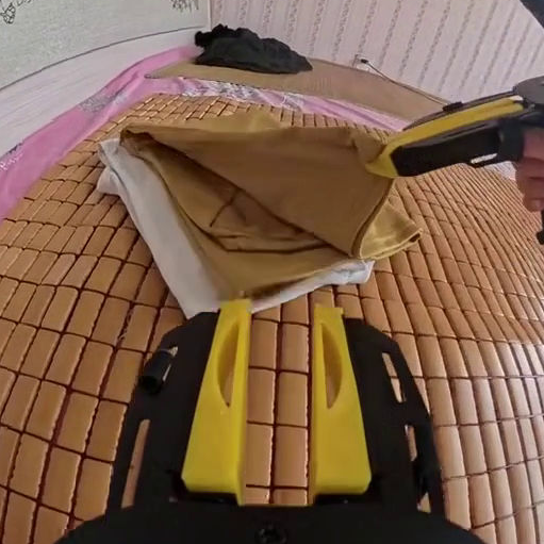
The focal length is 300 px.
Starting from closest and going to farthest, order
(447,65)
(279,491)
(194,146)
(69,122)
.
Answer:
(279,491), (194,146), (69,122), (447,65)

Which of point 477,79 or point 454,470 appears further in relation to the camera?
point 477,79

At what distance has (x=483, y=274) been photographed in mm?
319

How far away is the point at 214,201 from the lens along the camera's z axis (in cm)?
28.2

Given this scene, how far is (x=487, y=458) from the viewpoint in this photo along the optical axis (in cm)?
16.4

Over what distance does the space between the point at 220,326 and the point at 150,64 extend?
1.004m

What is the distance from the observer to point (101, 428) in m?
0.154

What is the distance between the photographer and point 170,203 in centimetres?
27.8

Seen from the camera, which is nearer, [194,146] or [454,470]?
[454,470]

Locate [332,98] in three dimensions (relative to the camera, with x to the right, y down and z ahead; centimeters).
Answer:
(16.4, -49.0, 76.2)

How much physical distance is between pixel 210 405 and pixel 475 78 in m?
2.057

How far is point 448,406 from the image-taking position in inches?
7.58

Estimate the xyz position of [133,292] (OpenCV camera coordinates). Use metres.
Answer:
(-0.112, 0.015, 0.228)

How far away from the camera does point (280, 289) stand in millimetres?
240

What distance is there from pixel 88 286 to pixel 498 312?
41.1 centimetres

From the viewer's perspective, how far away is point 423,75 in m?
1.354

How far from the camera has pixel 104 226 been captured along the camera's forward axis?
27.3 cm

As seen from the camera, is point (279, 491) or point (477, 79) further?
point (477, 79)

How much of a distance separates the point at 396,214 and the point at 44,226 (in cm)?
38.0

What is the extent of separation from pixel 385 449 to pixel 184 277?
0.628 ft

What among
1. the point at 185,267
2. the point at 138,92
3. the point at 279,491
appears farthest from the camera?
the point at 138,92

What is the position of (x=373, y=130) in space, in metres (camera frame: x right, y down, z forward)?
(0.220, -0.318, 0.609)

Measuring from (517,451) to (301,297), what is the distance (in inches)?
9.15
